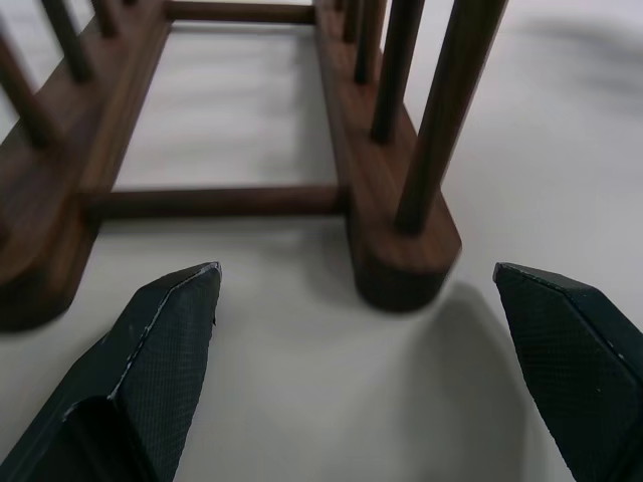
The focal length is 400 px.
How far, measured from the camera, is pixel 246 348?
0.10 meters

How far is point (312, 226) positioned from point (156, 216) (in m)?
0.05

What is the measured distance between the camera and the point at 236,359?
0.306 feet

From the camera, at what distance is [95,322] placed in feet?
0.32

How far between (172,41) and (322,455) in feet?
0.68

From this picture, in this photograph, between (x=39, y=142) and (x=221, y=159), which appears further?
(x=221, y=159)

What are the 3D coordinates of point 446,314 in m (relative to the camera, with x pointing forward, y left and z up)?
(0.106, -0.034, -0.019)

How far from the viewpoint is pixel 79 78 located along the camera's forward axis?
14.0cm

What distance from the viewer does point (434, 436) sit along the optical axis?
86mm

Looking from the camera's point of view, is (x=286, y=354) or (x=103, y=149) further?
(x=103, y=149)

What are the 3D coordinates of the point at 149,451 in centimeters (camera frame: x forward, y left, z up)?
(6.1, 2.7, -3.2)

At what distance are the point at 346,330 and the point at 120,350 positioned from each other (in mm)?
55

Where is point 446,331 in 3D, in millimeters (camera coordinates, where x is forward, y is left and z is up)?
(103, -33, -23)

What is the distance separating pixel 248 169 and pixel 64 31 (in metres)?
0.07

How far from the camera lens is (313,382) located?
0.09 m

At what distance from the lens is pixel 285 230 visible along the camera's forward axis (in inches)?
4.71

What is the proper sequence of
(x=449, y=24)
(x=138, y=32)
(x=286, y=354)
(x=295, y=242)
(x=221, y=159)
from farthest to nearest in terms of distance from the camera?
(x=138, y=32)
(x=221, y=159)
(x=295, y=242)
(x=286, y=354)
(x=449, y=24)

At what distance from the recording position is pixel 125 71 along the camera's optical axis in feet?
0.49

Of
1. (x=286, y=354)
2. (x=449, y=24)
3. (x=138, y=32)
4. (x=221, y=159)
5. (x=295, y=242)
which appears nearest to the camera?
(x=449, y=24)

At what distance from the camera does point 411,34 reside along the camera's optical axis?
0.336 ft

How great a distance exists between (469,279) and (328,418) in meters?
0.06
